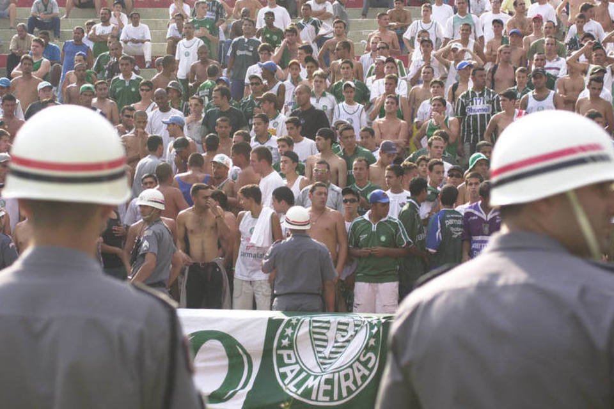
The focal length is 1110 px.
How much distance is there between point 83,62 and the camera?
1895cm

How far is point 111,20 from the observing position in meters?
21.8

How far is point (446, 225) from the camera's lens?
1121 centimetres

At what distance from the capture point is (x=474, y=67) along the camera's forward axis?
15.4 metres

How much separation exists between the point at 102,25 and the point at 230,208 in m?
9.55

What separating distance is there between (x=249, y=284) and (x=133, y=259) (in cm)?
138

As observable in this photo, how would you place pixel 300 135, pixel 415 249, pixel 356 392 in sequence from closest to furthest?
pixel 356 392, pixel 415 249, pixel 300 135

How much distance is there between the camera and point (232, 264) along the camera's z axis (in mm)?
11945

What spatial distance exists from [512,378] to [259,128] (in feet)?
37.8

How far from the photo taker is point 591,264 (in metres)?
2.66

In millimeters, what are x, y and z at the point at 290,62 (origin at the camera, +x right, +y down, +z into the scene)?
(-258, -2168, 16906)

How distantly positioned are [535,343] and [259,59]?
51.9 feet

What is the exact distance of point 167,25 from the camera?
23.8 metres

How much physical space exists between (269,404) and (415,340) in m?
6.49

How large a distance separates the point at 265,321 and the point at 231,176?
12.8ft

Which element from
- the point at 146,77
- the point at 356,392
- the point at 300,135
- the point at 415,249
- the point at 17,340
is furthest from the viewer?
the point at 146,77

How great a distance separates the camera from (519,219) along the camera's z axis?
276 centimetres

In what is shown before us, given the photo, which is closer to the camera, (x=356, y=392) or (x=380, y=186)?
(x=356, y=392)

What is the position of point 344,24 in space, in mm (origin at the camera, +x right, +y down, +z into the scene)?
(627, -3019, 18609)

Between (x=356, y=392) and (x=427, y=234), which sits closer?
(x=356, y=392)

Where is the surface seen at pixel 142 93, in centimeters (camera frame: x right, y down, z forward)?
(-251, -169, 1694)

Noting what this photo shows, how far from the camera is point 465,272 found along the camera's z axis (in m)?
2.77
